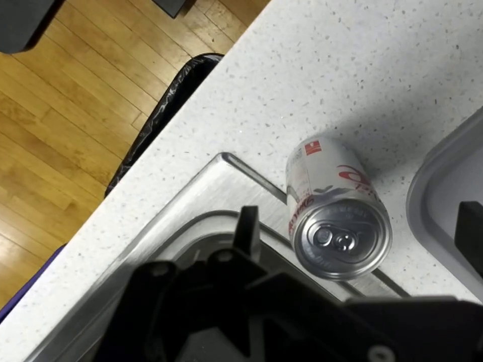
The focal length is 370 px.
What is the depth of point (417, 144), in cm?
28.8
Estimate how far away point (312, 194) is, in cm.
20.1
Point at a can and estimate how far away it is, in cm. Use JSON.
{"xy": [340, 234], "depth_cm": 19.7}
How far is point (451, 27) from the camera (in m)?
0.255
